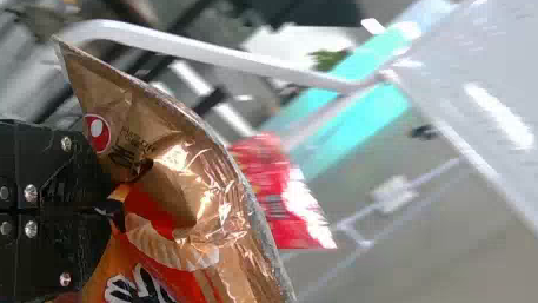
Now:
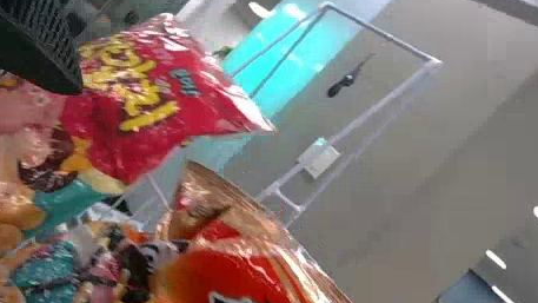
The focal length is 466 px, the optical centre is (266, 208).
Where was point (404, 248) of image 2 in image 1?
[465, 293]
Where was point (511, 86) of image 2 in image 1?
out of view
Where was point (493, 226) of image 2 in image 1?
out of view
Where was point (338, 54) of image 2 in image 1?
hidden
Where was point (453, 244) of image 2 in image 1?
[519, 296]
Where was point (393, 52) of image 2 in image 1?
hidden
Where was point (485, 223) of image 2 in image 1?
out of view
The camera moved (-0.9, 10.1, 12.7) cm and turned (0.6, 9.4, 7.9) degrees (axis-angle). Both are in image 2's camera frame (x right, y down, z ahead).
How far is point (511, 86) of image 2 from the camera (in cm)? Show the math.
Same point in image 1: out of view, so can't triangulate
Depth by eye ≈ 133.1 cm
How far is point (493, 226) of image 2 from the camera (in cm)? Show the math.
Same point in image 1: out of view, so can't triangulate
Depth by eye ≈ 177.0 cm
